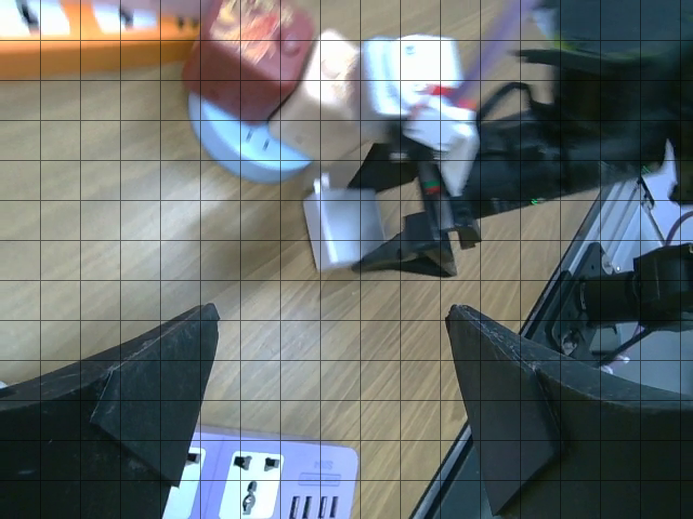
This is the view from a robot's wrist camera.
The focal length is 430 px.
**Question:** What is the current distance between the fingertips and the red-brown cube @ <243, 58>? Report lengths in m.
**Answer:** 0.160

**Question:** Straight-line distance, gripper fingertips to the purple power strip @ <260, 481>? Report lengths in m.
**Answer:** 0.145

